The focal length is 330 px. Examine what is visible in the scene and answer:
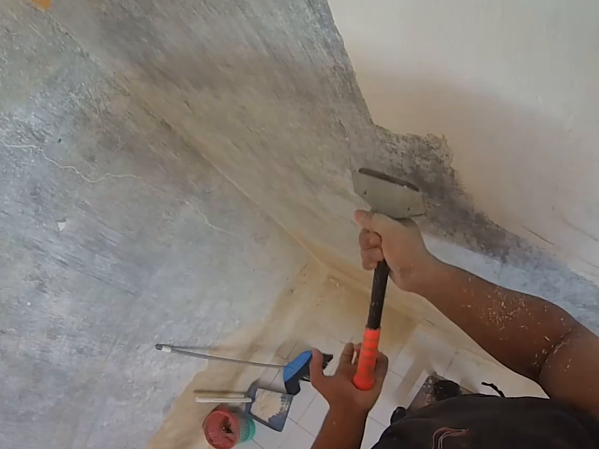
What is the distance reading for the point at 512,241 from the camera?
366mm

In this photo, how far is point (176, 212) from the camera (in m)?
1.076

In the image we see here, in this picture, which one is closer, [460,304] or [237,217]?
[460,304]

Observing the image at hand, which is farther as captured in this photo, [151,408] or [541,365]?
[151,408]

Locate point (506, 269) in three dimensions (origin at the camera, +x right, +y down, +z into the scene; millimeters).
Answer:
(336, 71, 454)

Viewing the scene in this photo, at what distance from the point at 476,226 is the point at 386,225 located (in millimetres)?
145

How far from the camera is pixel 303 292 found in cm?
191.0

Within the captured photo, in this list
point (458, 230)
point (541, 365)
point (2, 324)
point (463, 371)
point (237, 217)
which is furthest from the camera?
point (463, 371)

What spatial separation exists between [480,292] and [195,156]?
0.956 m

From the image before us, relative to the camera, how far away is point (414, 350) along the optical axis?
171.1cm

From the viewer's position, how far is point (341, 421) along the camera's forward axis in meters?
0.408

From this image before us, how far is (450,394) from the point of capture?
1091 millimetres

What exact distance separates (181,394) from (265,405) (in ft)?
2.083

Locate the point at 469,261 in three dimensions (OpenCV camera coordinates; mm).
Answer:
(297, 62, 516)

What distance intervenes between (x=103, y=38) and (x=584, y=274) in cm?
94.9

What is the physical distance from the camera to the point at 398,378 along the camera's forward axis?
1.661 meters

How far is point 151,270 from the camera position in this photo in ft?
3.575

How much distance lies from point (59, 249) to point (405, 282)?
36.81 inches

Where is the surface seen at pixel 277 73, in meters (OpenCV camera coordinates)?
(-0.026, -0.178, 0.357)

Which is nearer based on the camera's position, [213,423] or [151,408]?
[151,408]

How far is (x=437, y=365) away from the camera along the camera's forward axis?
1609 millimetres

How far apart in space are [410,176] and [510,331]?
22.9 centimetres

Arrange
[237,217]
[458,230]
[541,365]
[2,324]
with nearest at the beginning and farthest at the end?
[541,365]
[458,230]
[2,324]
[237,217]
